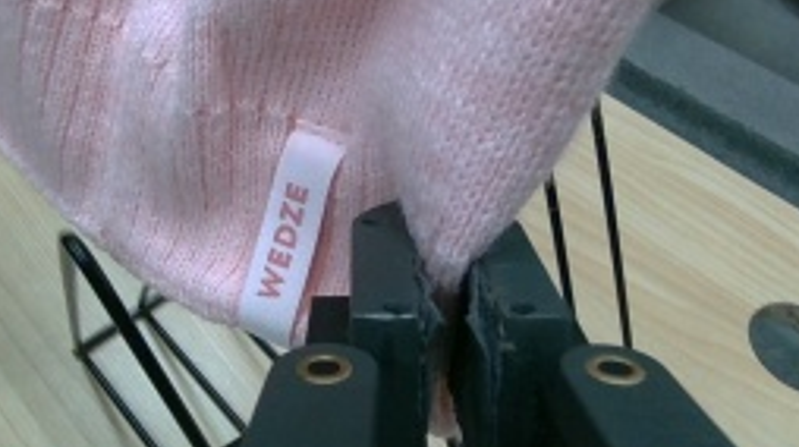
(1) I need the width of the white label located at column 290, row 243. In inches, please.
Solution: Somewhere near 0.4 in.
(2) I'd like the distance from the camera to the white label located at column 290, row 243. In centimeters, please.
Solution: I'd estimate 13.3 cm.
